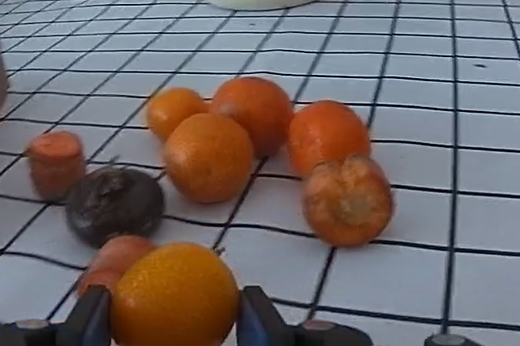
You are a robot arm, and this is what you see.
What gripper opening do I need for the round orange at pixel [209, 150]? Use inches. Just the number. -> 1.5
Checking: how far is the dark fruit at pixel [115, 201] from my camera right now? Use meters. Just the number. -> 0.244
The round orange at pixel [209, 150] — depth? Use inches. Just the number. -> 10.0
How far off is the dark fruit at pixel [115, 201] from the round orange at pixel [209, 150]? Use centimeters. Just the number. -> 4.5
